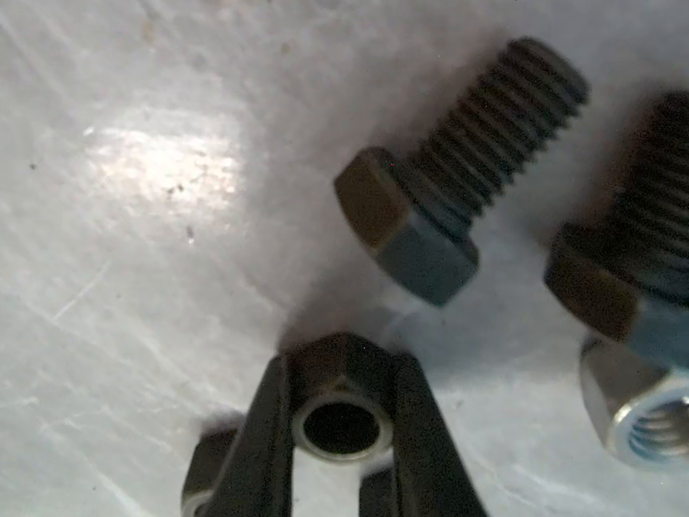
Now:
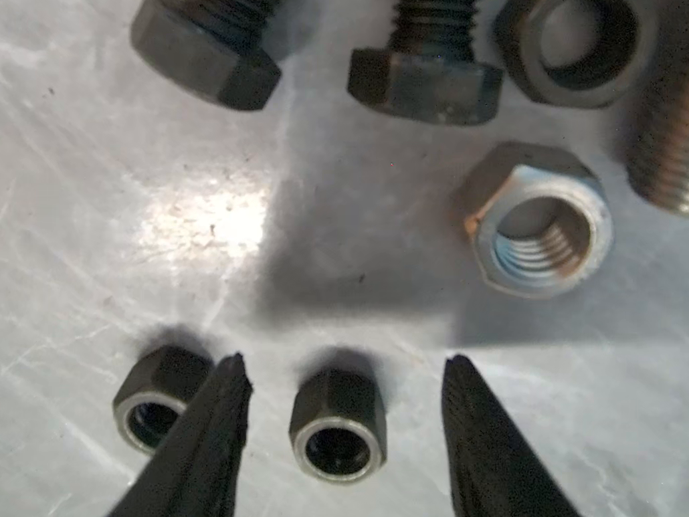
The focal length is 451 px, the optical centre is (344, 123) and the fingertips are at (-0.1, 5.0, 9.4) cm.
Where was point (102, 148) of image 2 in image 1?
[223, 251]
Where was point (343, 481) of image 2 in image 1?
out of view
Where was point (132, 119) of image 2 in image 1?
[266, 231]
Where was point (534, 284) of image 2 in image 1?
[649, 460]
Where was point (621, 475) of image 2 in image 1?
out of view
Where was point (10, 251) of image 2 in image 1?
[84, 326]
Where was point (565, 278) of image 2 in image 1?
[679, 458]
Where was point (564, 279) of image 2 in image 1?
[678, 458]
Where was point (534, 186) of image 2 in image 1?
out of view
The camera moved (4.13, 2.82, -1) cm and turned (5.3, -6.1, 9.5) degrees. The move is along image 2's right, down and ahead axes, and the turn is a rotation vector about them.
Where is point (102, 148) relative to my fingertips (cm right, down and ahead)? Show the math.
In image 1: (223, 251)
Lens distortion: small
Corrected for the turn = (223, 251) rotated by (-5.3, 6.1, -9.5) degrees = (296, 309)
Parallax in x = 296 - 102 = 194 px
Pixels from centre = 296 - 344 = -48 px
Depth = (focal length * move right - pixels from centre * move ahead) / parallax = (451 * 4.13 - (-48) * (-1)) / 194 = (1862.63 - 48) / 194 = 1814.63 / 194 = 9.4 cm
Right of the camera = (x - centre x) * depth / focal length = (102 - 344) * 9.4 / 451 = -5.0 cm
Down from the camera = (y - centre y) * depth / focal length = (148 - 123) * 9.4 / 451 = 0.5 cm
From the fingertips = (right, down, depth) - fingertips = (-5.0, 0.5, 9.4) - (-0.1, 5.0, 9.4) = (-4.9, -4.5, 0.0) cm
Would the fingertips close on that exact spot? no
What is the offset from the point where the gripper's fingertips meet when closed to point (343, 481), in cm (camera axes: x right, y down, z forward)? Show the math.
In image 1: out of view, so can't triangulate
Depth: about 10.4 cm
Right of the camera: about 0.0 cm
Down from the camera: about 7.8 cm
From the fingertips = (right, down, depth) - fingertips = (0.0, 7.8, 10.4) - (-0.1, 5.0, 9.4) = (0.1, 2.8, 1.0) cm
Would the fingertips close on that exact spot? no
